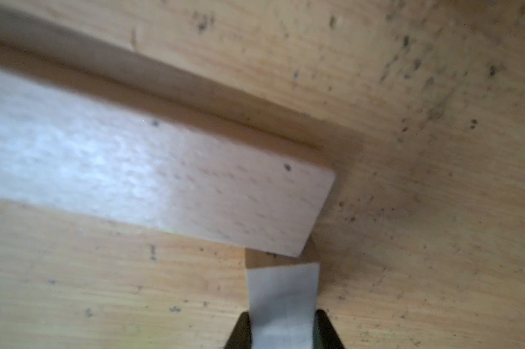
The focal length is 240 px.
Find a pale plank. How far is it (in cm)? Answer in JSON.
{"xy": [281, 291], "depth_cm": 7.9}
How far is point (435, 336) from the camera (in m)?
0.12
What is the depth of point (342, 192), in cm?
7.8
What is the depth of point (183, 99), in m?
0.06
